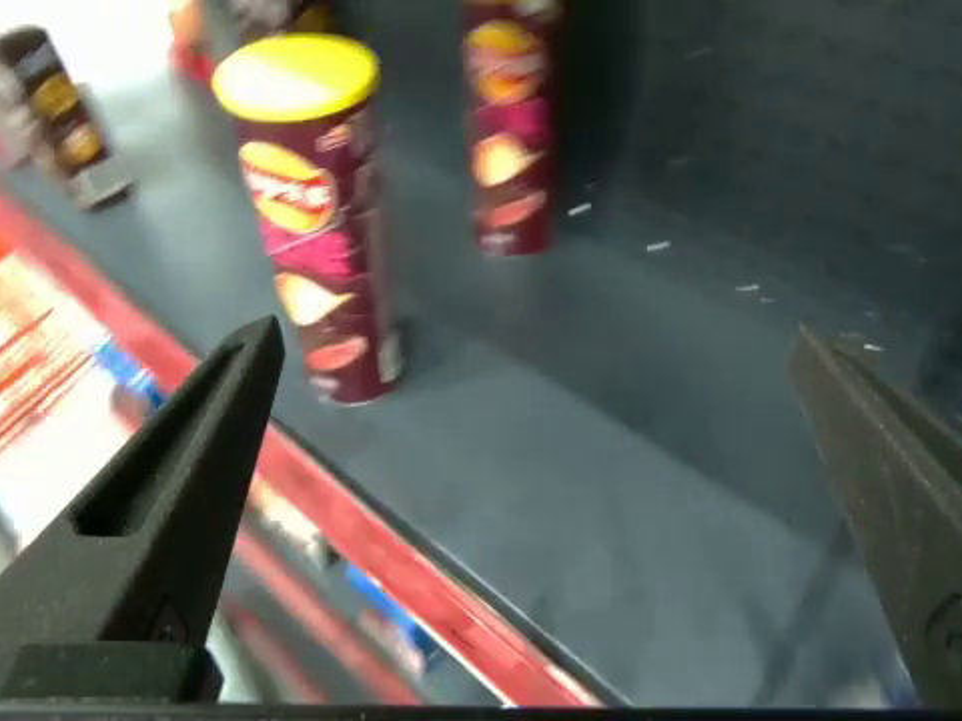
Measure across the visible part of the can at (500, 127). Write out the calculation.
Physical size ≈ 5.8 cm
Edges: (470, 126), (551, 129)
Size in the image = sqrt((551 - 470)^2 + (129 - 126)^2) = 81 px
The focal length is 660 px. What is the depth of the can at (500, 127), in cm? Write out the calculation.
Distance from the camera = focal length * physical size / size in the image = 660 * 5.8 / 81 = 47.3 cm
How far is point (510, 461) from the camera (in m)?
0.395
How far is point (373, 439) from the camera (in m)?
0.406
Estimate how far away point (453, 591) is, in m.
0.349
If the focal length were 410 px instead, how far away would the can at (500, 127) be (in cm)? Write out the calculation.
Distance from the camera = focal length * physical size / size in the image = 410 * 5.8 / 81 = 29.4 cm
